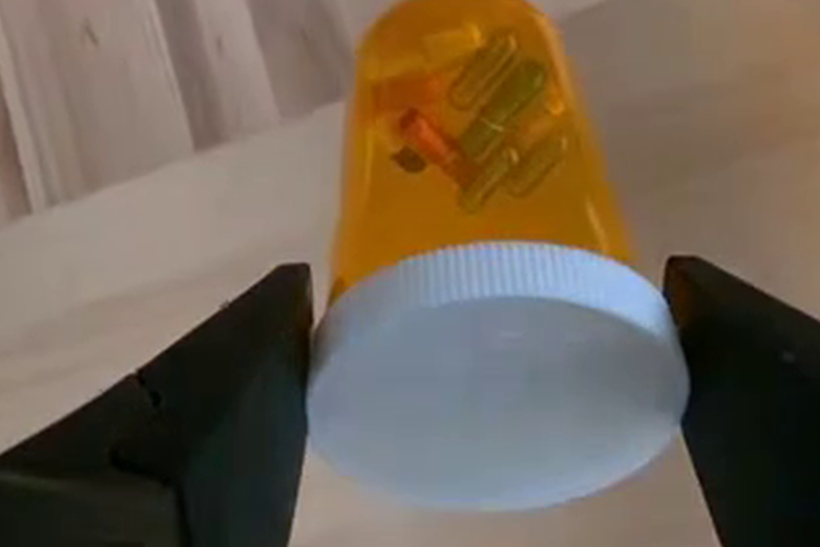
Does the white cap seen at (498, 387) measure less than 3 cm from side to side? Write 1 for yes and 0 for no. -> 0
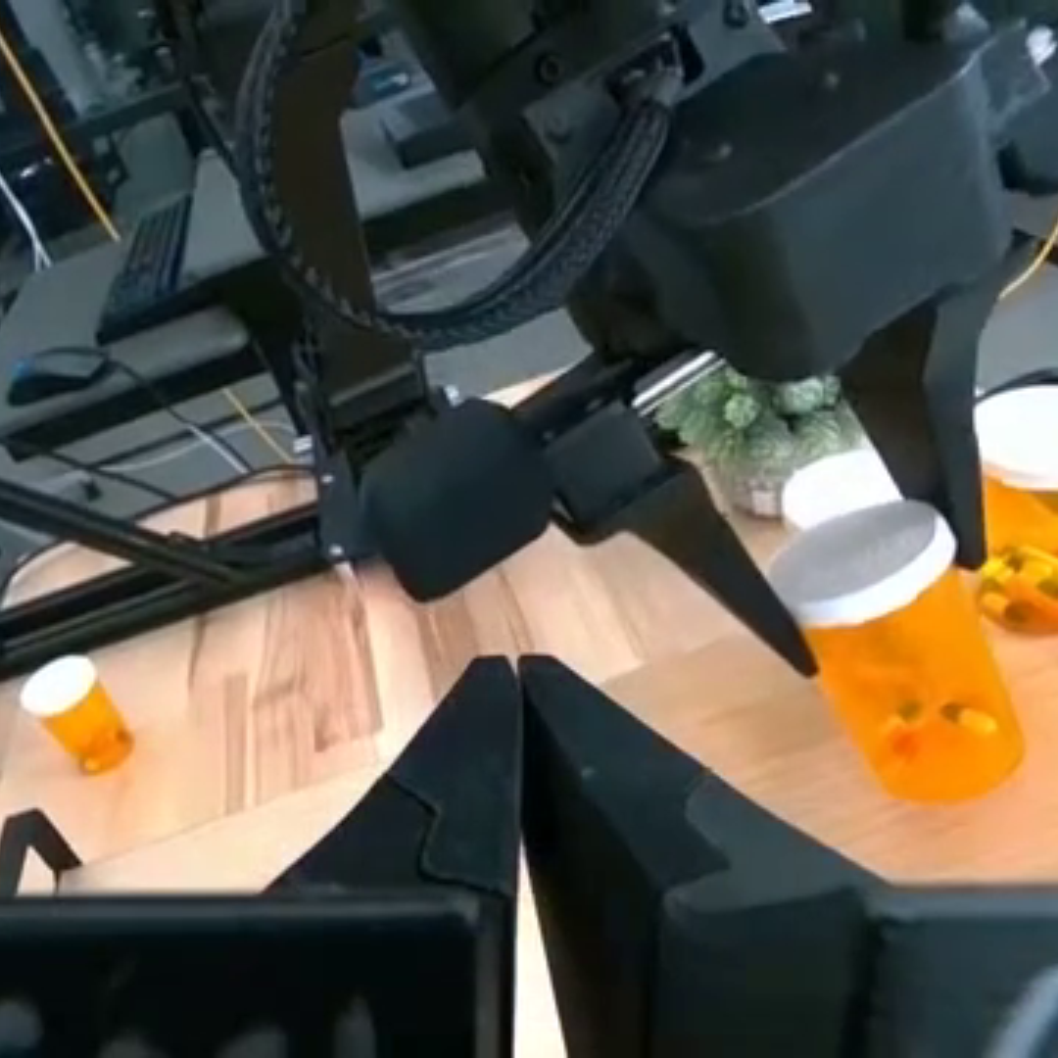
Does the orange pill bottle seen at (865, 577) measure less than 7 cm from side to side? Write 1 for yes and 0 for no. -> 1
